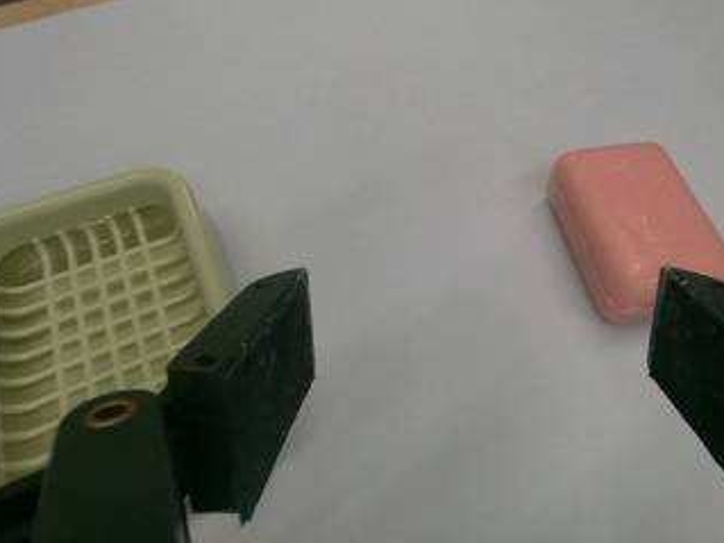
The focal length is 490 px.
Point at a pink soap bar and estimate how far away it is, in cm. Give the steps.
Location: (634, 219)
Edges: (572, 252), (694, 199)
Apparent size = sqrt((694 - 572)^2 + (252 - 199)^2) = 133 px
Actual size ≈ 5.4 cm
Distance = focal length * actual size / apparent size = 490 * 5.4 / 133 = 19.9 cm
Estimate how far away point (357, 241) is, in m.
0.219
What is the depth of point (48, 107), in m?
0.259
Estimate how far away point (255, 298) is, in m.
0.086
